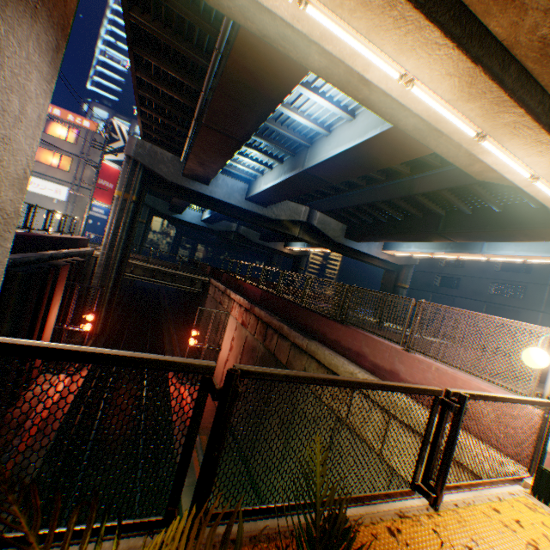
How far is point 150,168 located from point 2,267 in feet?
66.2

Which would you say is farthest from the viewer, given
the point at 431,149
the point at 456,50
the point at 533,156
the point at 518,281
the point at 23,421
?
the point at 518,281

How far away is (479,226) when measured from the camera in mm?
16844

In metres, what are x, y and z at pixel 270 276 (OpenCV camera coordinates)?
(-1.23, 0.33, 71.38)

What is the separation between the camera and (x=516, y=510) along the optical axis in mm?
3119

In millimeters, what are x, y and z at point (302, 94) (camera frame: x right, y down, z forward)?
(1078, -6979, 10609)

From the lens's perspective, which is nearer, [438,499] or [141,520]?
[141,520]

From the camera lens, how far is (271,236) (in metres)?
46.9

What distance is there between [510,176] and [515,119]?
8.55 ft

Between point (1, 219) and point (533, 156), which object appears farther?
point (533, 156)

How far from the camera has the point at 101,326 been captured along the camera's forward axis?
21531 mm

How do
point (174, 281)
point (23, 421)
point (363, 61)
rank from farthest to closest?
point (174, 281) > point (23, 421) > point (363, 61)

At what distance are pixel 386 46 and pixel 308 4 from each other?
1.48 meters

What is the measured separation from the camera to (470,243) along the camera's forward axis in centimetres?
2244

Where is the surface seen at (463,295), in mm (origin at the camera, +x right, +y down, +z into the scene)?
(25487, 2729, 37156)

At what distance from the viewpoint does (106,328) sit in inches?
879

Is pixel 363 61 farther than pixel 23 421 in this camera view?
No

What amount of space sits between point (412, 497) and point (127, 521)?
2.98 meters

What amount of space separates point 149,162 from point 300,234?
48.9ft

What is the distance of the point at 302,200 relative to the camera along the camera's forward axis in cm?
2631

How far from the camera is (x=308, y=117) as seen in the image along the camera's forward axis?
12.5 m

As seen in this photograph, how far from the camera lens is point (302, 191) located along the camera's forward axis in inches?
710

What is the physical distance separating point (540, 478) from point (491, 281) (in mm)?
39200
